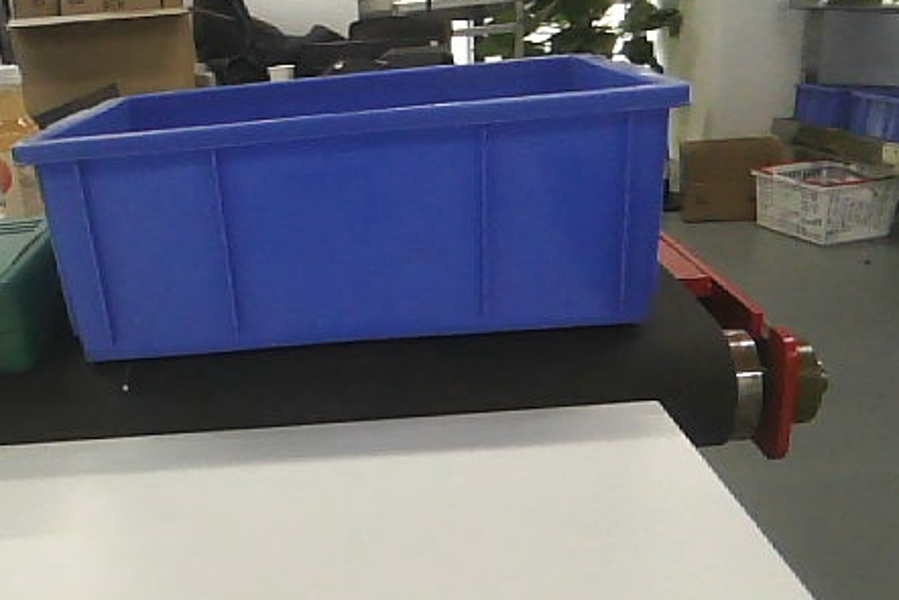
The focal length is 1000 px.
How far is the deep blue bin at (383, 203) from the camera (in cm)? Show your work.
Real span ≈ 44.0 cm
Edge pixels: (50, 228), (661, 184)
Apparent span = √((661 - 50)² + (228 - 184)²) = 613 px
Depth = focal length × real span / apparent span = 1000 × 44.0 / 613 = 71.8 cm
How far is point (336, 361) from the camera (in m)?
0.766
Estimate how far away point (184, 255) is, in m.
0.749
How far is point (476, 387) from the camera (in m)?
0.738
